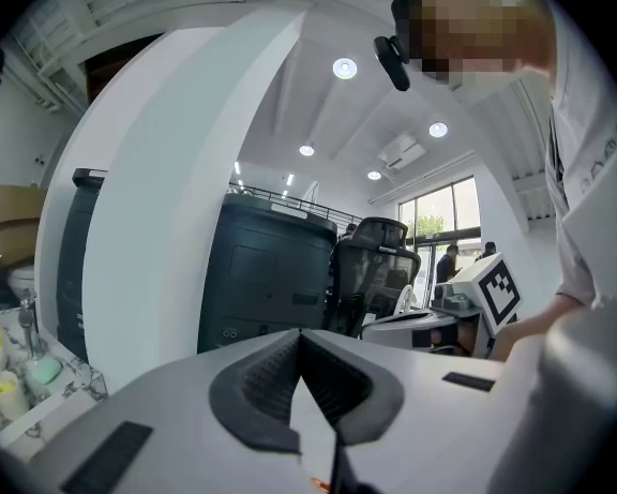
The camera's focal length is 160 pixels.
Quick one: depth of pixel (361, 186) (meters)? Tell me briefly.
Along the camera's viewing axis, pixel (361, 186) is 6.15 metres out.

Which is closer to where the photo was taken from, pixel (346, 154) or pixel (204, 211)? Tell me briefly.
Between pixel (346, 154) and pixel (204, 211), the lens is nearest to pixel (204, 211).

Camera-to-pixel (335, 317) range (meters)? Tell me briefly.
Relative to the camera, pixel (335, 317) sits at a depth of 0.88 metres.

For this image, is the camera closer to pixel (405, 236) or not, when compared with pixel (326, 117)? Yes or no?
yes

